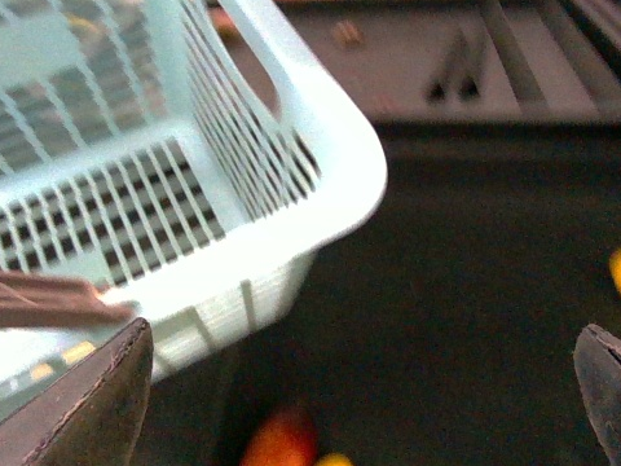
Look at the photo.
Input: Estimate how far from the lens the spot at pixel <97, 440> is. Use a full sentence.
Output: The picture puts the spot at pixel <97, 440> at a depth of 8.0cm.
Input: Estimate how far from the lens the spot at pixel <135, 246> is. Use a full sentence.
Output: The picture puts the spot at pixel <135, 246> at a depth of 41.1cm.
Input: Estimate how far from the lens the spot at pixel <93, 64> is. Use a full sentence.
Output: The picture puts the spot at pixel <93, 64> at a depth of 39.2cm.
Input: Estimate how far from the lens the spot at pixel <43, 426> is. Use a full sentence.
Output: The picture puts the spot at pixel <43, 426> at a depth of 7.0cm.
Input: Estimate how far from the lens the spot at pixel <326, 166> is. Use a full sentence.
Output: The picture puts the spot at pixel <326, 166> at a depth of 23.0cm.
